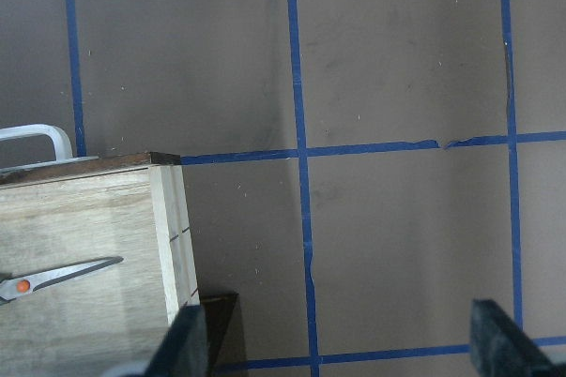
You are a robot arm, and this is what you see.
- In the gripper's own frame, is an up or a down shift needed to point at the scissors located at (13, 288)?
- Down
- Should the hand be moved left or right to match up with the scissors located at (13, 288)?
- Left
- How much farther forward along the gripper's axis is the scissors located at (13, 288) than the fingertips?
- 19.1 centimetres
